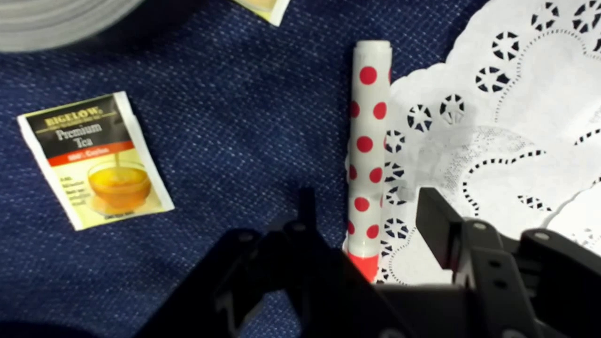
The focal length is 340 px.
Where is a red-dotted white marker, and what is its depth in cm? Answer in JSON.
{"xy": [372, 57], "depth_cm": 14.7}
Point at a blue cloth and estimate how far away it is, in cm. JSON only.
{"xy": [236, 85], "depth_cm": 15.8}
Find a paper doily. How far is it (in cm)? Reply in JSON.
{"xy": [493, 140], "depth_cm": 17.4}
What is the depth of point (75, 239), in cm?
18.5
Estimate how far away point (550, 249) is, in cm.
10.9
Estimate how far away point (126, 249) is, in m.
0.189
